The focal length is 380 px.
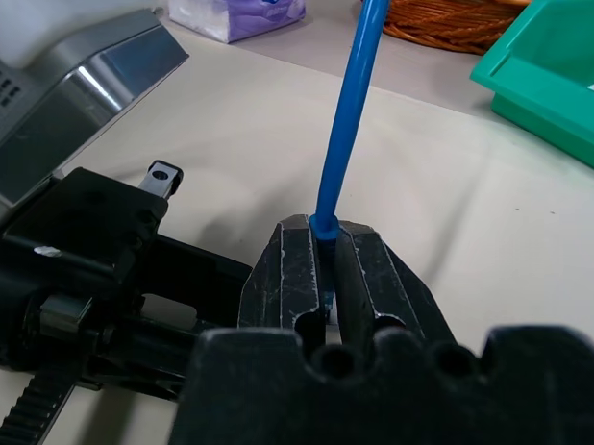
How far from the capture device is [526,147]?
267mm

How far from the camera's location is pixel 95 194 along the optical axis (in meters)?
0.11

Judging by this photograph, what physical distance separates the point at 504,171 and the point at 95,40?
24.5 cm

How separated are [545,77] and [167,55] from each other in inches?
8.85

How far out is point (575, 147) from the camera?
10.07 inches

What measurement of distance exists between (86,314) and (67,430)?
0.172 ft

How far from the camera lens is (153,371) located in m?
0.10

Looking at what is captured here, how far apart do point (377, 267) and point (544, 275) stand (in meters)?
0.14

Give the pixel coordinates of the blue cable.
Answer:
(349, 117)

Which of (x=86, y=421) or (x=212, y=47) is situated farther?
(x=212, y=47)

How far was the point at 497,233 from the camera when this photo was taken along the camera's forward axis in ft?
0.65

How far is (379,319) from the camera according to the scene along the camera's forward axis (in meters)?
0.07

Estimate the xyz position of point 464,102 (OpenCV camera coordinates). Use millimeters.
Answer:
(138, -99, 313)

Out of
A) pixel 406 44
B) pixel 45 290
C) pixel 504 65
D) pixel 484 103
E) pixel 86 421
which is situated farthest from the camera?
pixel 406 44

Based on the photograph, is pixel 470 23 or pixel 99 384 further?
pixel 470 23

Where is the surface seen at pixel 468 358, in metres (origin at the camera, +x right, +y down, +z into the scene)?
(0.028, 0.022, 0.062)

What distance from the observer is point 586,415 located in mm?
48

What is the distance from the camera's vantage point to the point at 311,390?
0.05 meters
